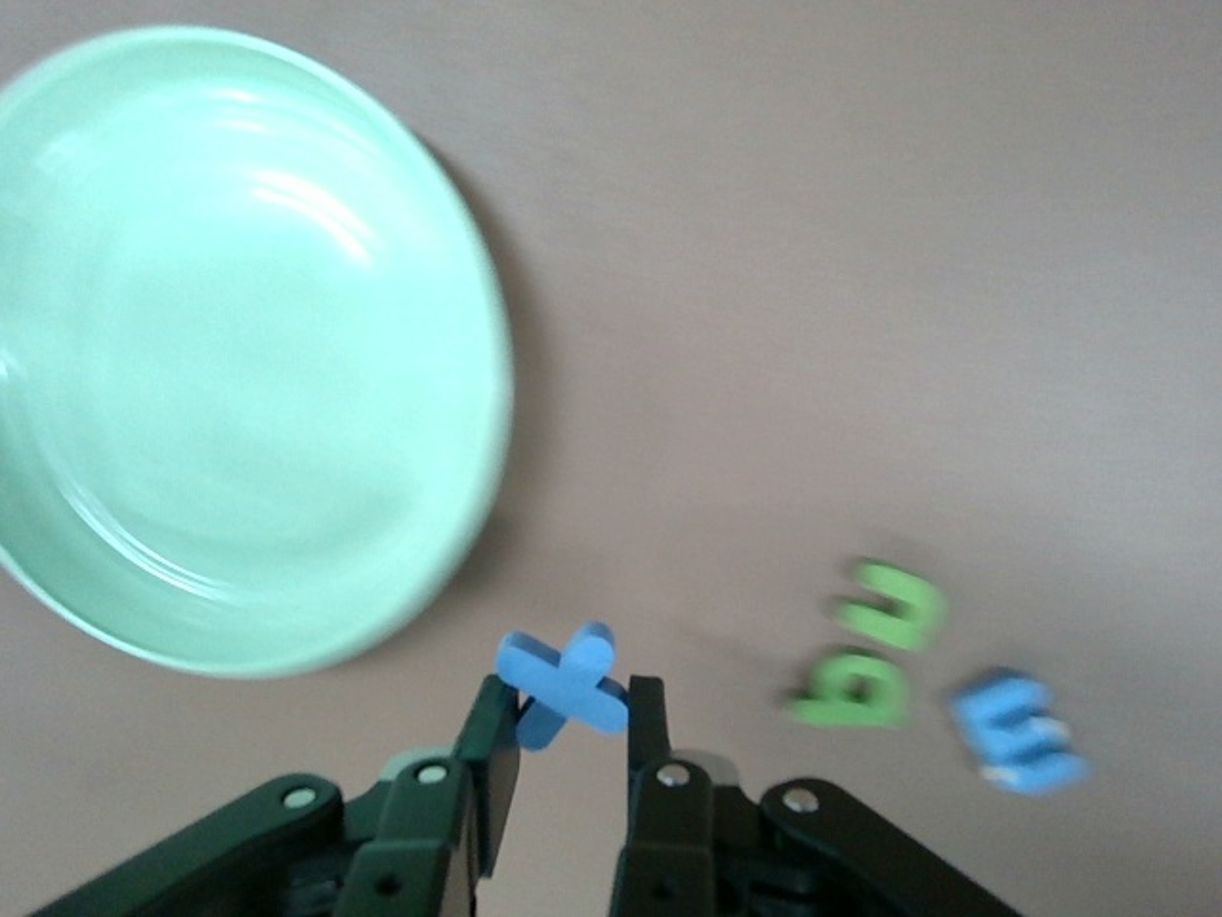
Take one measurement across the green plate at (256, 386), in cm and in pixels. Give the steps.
Actual size ≈ 19.2 cm
Edge pixels: (255, 39), (255, 675)
Size in the image = 675 - 39 = 636 px
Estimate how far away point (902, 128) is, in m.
0.218
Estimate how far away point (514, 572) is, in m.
0.253
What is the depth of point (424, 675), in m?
0.263
